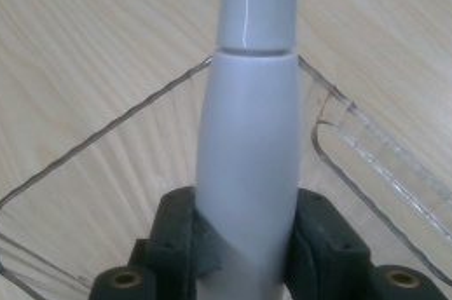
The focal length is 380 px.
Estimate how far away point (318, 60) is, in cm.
25.5
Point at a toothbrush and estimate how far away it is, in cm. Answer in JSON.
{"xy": [248, 163], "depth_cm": 8.3}
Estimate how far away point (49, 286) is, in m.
0.192
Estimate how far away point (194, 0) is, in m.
0.283
